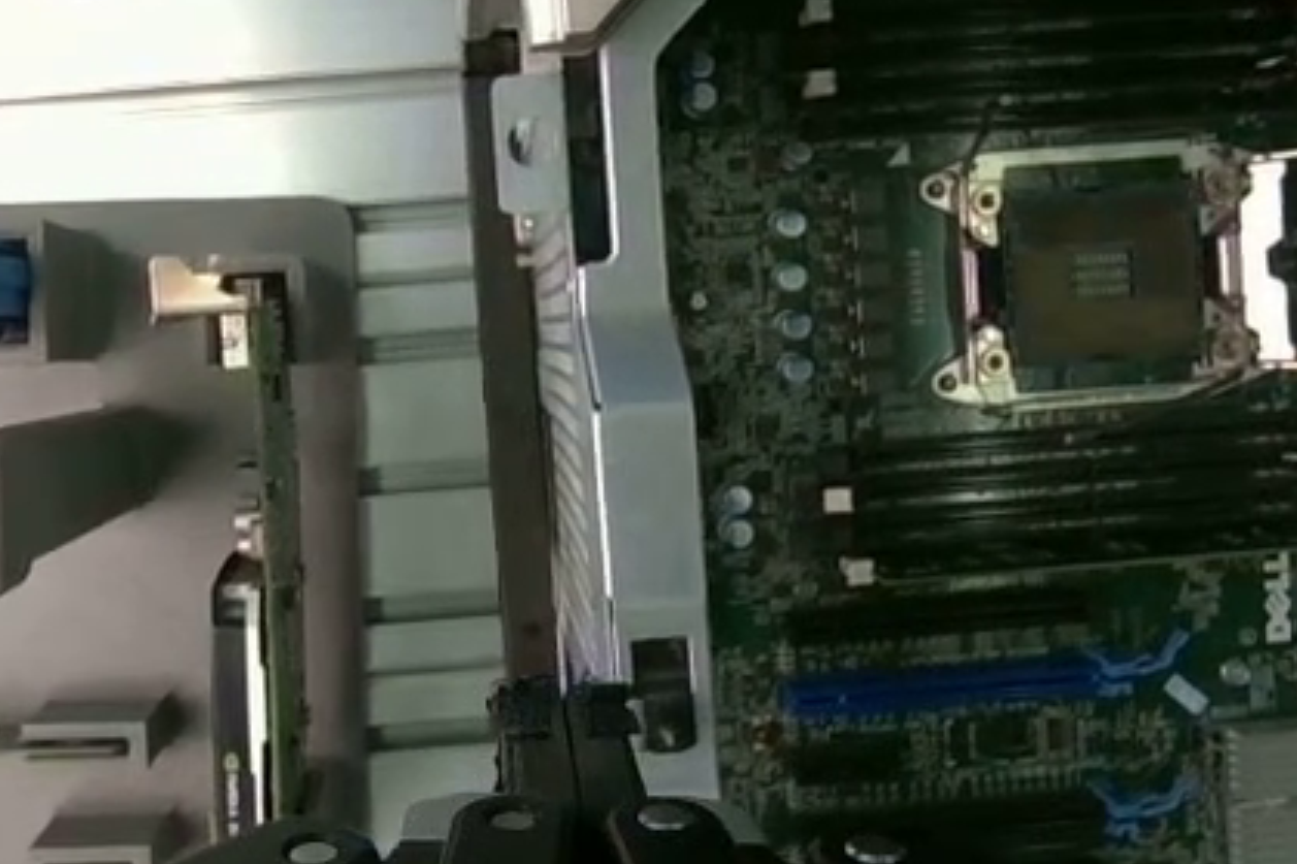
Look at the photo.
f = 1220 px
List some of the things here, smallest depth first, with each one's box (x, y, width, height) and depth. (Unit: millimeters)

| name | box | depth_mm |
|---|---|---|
| green expansion card | [210, 276, 100, 560] | 292 |
| blue plastic component | [1090, 777, 108, 62] | 350 |
| CPU processor | [919, 142, 332, 267] | 351 |
| blue plastic component | [780, 632, 409, 90] | 355 |

